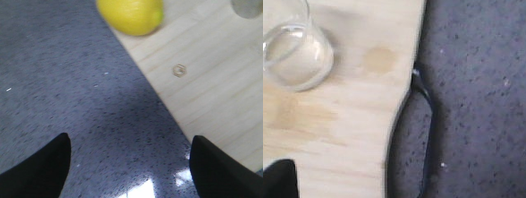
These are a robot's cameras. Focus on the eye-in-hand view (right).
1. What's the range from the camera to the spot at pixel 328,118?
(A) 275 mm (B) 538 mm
A
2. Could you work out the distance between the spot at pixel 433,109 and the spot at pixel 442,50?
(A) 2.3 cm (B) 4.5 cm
B
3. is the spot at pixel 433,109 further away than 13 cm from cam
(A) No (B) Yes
B
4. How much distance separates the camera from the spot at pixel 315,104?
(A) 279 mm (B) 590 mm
A
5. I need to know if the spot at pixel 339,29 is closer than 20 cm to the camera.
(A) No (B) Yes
A
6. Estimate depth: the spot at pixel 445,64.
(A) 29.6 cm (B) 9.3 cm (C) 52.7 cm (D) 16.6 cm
A
